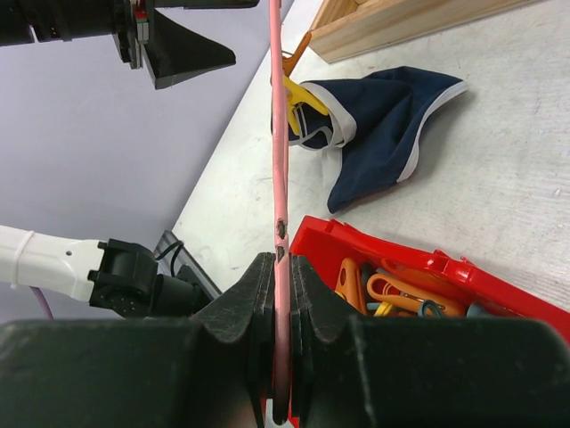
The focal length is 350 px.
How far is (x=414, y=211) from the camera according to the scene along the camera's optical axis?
0.293 meters

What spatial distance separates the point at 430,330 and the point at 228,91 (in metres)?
0.783

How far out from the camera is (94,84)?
63.7 centimetres

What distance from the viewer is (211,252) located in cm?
56.0

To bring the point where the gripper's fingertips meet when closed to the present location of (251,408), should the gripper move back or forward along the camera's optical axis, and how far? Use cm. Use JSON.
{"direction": "back", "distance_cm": 8.0}

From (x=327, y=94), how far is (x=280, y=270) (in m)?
0.249

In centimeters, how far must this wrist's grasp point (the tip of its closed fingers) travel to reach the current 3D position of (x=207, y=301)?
37.5

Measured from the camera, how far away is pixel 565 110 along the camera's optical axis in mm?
234

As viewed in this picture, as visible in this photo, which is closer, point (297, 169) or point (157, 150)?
point (297, 169)

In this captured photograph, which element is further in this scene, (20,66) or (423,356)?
(20,66)

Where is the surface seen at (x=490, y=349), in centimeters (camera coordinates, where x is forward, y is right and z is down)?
(3.1, 1.9, 1.2)

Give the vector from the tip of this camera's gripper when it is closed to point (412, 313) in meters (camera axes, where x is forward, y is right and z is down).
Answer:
(0.069, 0.084, 0.044)

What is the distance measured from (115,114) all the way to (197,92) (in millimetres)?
167

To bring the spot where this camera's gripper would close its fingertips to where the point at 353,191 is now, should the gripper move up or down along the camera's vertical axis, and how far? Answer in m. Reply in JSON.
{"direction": "up", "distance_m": 0.039}

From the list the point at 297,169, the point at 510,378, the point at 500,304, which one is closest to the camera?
the point at 510,378

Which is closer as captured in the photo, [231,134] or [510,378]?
[510,378]

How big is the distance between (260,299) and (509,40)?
327mm

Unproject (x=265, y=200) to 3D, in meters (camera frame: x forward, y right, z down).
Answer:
(0.496, -0.025, -0.018)

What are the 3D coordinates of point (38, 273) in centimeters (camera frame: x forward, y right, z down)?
(40.1, -28.3, 7.0)

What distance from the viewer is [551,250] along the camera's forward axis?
0.206 metres

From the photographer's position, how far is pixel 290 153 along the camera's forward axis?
49.6cm

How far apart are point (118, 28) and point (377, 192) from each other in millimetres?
254

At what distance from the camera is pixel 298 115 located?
1.049 feet

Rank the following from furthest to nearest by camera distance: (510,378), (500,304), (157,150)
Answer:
(157,150) → (500,304) → (510,378)

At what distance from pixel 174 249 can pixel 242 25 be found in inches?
19.16

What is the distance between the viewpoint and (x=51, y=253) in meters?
0.406

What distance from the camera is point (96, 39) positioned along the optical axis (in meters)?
0.623
